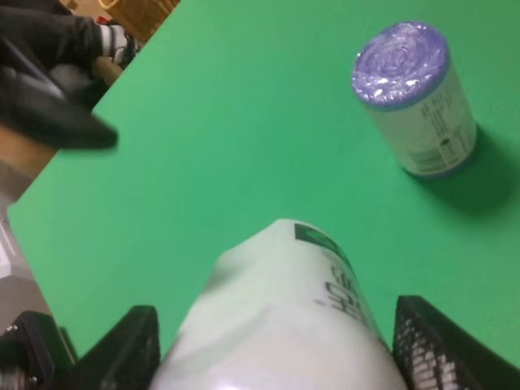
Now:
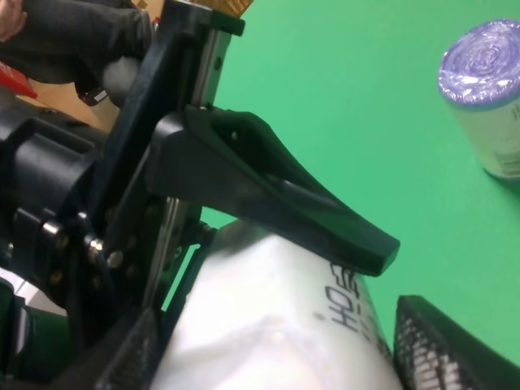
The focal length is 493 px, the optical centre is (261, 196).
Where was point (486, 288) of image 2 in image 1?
[406, 282]
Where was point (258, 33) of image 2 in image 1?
[185, 35]
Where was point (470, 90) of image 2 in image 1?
[381, 90]
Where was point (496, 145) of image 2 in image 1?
[410, 143]
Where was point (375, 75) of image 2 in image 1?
[300, 76]
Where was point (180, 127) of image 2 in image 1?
moved
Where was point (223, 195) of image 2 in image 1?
moved
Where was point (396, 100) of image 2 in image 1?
[320, 101]
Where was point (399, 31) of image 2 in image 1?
[321, 33]
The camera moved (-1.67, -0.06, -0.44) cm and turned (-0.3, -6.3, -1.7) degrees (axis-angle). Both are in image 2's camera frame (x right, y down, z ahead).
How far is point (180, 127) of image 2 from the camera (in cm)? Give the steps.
Same point in image 1: it moved, so can't triangulate
Estimated depth: about 14.5 cm
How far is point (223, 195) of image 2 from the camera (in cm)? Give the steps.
Same point in image 1: it moved, so can't triangulate
Estimated depth: about 15.2 cm
